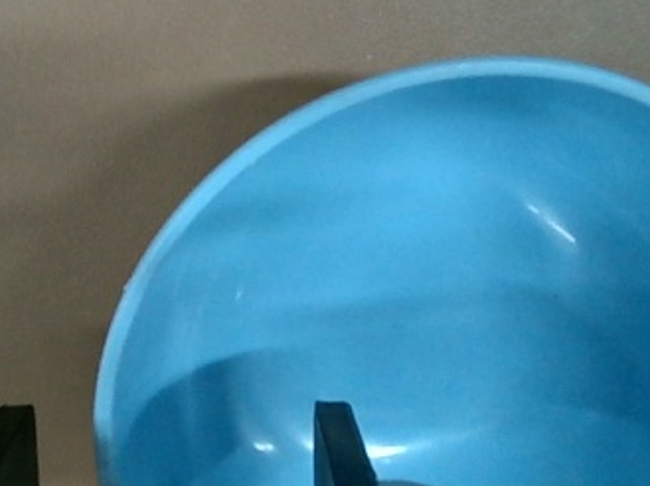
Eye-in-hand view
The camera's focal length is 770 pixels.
Looking down the gripper's axis, the fingertips are behind the blue bowl near [475, 323] by 21 mm.
The alignment correction needed for the blue bowl near [475, 323] in the gripper frame is 71 mm right and 19 mm up.
